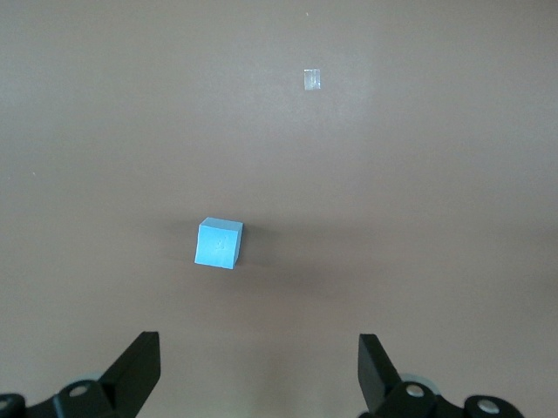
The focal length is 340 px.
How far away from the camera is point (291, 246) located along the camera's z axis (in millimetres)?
563

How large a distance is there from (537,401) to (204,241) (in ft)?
2.180

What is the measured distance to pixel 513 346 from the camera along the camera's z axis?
1.948ft

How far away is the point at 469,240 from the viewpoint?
1.827ft

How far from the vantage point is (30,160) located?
1.771 ft

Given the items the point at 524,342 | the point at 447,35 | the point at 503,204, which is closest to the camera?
the point at 447,35

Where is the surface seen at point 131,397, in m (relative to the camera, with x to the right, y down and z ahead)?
(-0.056, 0.069, 0.124)

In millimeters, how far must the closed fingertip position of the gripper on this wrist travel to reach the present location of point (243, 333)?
460

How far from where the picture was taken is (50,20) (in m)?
0.498

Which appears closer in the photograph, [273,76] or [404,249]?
[273,76]

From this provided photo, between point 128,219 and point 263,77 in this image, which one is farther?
point 128,219

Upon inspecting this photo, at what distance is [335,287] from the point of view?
0.576m

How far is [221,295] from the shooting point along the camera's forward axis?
22.89 inches

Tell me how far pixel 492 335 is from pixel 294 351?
1.148 ft

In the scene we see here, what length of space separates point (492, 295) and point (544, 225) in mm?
142

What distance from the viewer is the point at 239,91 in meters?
0.515

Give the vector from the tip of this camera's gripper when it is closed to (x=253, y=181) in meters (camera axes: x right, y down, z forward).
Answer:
(-0.035, -0.112, 0.378)

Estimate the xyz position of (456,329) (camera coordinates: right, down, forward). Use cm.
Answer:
(30.7, 20.5, 58.9)

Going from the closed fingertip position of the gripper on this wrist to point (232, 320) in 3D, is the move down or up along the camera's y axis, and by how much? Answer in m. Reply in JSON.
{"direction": "down", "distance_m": 0.126}

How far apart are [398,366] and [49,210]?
0.659 meters

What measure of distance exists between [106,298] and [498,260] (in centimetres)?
67.3

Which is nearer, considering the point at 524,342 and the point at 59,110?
the point at 59,110

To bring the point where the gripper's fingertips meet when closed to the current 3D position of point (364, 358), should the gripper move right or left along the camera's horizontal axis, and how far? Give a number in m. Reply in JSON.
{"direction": "right", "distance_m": 0.046}

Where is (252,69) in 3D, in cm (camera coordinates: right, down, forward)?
(-4.4, -21.7, 50.9)

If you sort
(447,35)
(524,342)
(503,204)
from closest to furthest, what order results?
1. (447,35)
2. (503,204)
3. (524,342)

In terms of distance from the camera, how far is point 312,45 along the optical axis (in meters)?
0.501

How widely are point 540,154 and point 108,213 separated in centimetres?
70.1
